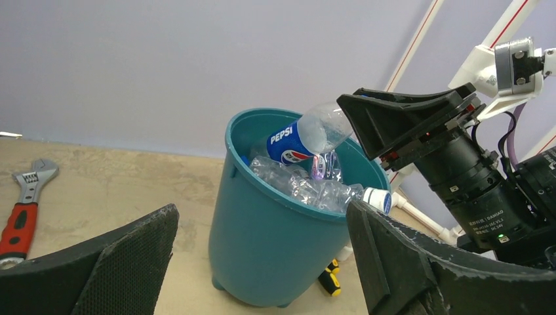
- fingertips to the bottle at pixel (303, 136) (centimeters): 24
